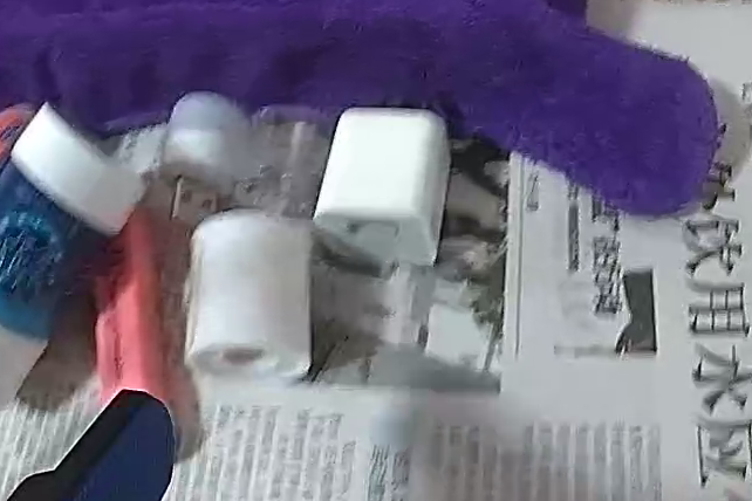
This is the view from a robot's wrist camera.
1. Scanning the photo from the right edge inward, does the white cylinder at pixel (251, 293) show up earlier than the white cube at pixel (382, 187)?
no
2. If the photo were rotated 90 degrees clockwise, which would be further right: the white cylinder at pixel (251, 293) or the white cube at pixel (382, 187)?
the white cube
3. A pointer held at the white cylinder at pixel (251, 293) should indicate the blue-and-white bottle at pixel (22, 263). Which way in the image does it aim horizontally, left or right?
left
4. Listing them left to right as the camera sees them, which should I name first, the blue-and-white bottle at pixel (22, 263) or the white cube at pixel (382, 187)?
the blue-and-white bottle
